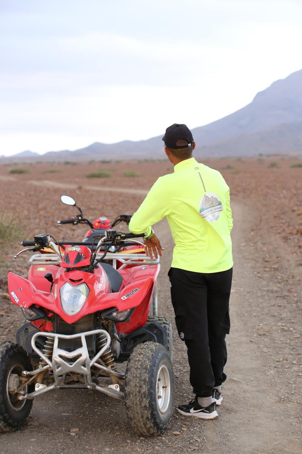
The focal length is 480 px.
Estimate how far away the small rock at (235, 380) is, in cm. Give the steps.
Opposite edges: (228, 377), (243, 382)
Real size ≈ 15.6 cm
Apparent size = √((243 − 228)² + (382 − 377)²) = 16 px
Depth = focal length × real size ÷ apparent size = 480 × 15.6 ÷ 16 = 468.0 cm
